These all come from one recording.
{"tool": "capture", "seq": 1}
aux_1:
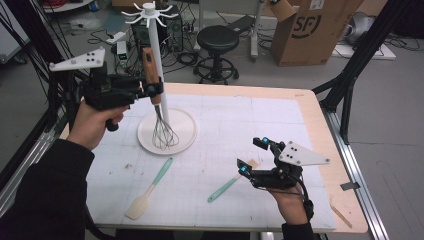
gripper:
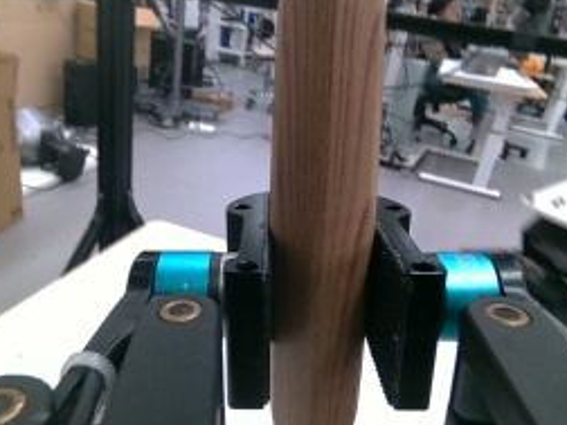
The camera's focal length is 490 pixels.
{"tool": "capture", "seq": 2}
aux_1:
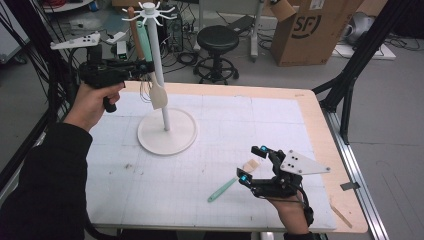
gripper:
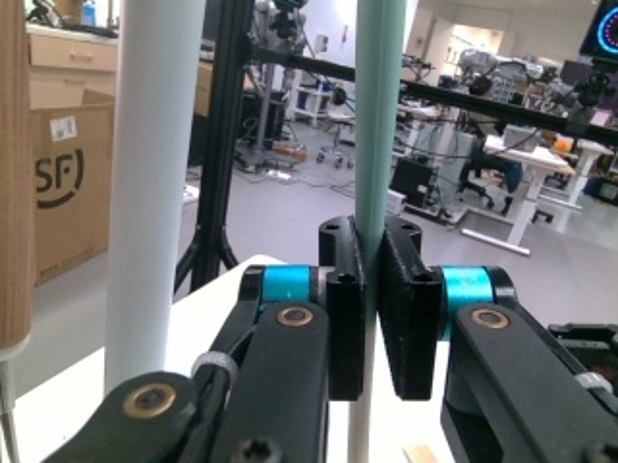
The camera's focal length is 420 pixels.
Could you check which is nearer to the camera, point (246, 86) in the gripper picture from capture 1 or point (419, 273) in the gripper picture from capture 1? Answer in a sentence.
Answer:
Of point (246, 86) in the gripper picture from capture 1 and point (419, 273) in the gripper picture from capture 1, the camera is closer to point (419, 273) in the gripper picture from capture 1.
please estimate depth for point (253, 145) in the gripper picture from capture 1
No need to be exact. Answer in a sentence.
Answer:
By my estimate, point (253, 145) in the gripper picture from capture 1 is 3237 millimeters from the camera.
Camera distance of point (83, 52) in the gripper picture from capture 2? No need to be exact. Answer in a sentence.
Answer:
The estimated depth of point (83, 52) in the gripper picture from capture 2 from the camera is 2483 millimeters.
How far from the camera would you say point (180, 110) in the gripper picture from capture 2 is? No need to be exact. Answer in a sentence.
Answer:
Along the camera's viewing axis, point (180, 110) in the gripper picture from capture 2 is 107 millimeters out.
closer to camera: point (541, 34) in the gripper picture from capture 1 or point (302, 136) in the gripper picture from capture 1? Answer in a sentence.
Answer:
Measured from the camera, the closer of point (541, 34) in the gripper picture from capture 1 and point (302, 136) in the gripper picture from capture 1 is point (302, 136) in the gripper picture from capture 1.
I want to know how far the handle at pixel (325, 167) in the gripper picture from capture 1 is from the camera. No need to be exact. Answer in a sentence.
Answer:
The handle at pixel (325, 167) in the gripper picture from capture 1 sits 82 millimeters from the camera.
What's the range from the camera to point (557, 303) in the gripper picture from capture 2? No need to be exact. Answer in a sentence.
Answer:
In camera coordinates, point (557, 303) in the gripper picture from capture 2 has a depth of 2298 millimeters.
